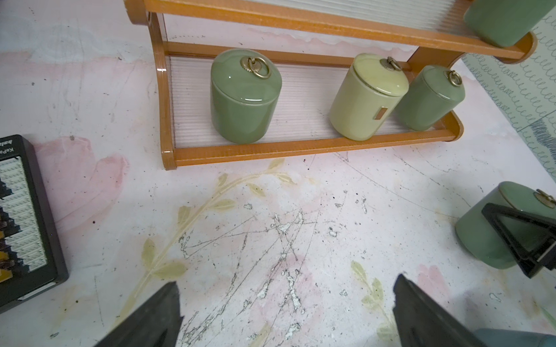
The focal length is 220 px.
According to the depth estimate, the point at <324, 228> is 11.1 inches from the camera.
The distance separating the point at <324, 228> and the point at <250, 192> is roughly 4.0 inches.
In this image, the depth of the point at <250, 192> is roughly 11.0 inches.
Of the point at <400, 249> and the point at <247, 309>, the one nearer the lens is the point at <247, 309>.
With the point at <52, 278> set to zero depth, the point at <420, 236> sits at 4.9 inches.
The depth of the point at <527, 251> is 9.5 inches.
